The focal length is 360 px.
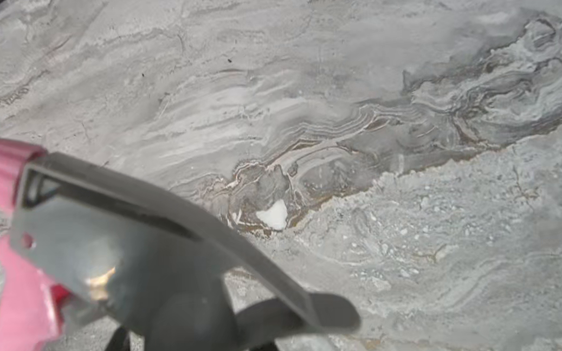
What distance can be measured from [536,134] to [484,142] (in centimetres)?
2.9

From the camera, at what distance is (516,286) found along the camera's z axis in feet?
0.838

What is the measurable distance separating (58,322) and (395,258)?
0.690 ft

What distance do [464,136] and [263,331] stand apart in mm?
232

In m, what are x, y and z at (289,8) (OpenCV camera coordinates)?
(0.005, -0.129, 0.300)

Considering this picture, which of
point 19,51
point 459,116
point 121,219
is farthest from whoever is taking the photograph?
point 19,51

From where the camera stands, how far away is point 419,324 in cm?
25.2

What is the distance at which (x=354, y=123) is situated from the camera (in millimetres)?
279

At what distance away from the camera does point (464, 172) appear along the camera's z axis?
0.884 ft

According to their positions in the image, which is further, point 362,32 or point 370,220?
point 362,32

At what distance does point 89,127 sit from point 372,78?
0.233m

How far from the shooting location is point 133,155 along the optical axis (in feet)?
0.921

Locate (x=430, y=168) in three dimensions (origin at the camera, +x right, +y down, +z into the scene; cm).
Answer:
(9.3, -0.6, 27.0)

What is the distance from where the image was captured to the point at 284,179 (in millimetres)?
272

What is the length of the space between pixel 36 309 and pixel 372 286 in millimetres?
206

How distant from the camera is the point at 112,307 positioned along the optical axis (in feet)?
0.250

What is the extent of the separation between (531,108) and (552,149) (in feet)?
0.087

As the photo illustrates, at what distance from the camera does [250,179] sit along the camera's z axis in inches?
10.76

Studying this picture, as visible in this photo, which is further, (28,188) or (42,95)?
(42,95)

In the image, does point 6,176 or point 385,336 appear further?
point 385,336

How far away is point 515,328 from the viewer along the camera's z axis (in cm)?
25.1

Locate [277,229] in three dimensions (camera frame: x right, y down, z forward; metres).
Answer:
(-0.006, 0.034, 0.266)

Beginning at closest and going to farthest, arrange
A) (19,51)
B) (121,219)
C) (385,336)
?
(121,219) < (385,336) < (19,51)
